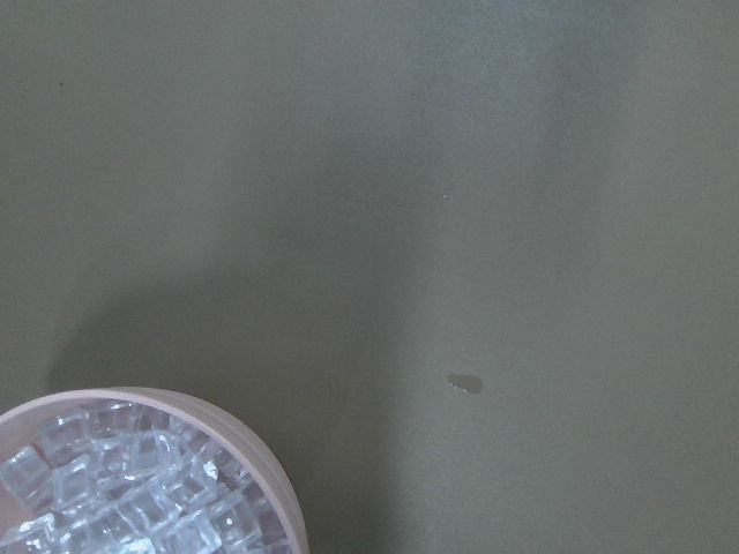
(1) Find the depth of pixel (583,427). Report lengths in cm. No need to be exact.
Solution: 33cm
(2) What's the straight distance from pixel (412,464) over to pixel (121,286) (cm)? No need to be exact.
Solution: 22cm
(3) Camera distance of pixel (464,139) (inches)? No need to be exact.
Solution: 13in
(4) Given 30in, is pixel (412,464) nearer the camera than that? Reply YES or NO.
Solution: YES
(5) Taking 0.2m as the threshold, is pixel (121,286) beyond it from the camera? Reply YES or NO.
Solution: YES
